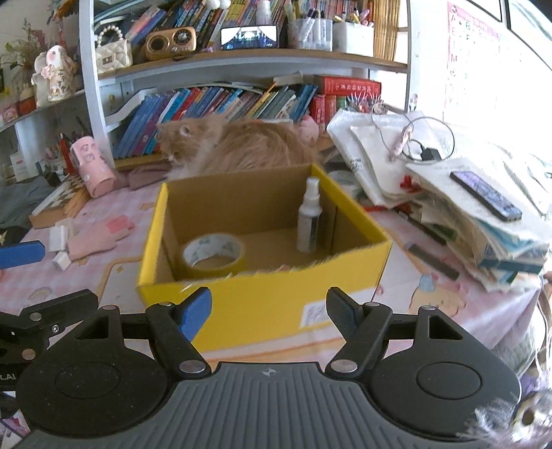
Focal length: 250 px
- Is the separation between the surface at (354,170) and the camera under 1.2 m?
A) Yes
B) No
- A
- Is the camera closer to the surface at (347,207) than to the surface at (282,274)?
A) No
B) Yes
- A
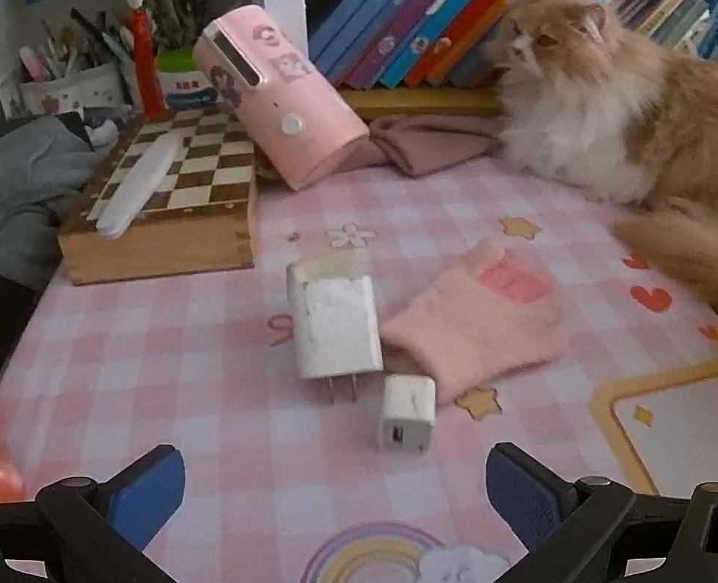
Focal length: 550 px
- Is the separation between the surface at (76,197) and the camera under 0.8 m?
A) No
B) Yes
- B
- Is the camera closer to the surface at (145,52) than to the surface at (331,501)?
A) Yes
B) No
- B
